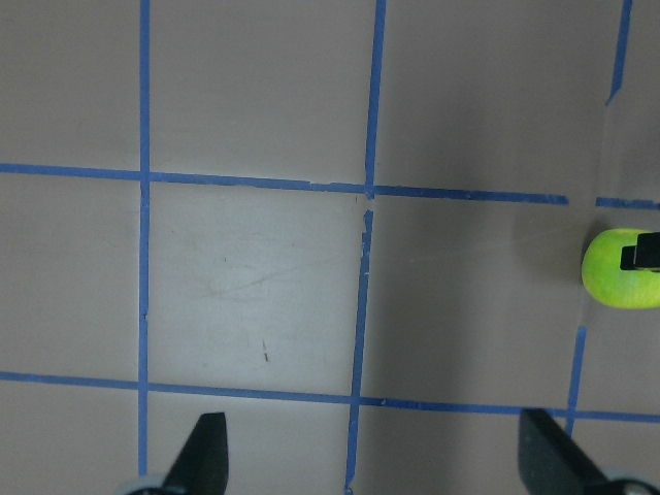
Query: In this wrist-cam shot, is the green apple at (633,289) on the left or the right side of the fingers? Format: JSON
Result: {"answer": "right"}
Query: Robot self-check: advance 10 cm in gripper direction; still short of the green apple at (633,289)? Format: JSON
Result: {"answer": true}
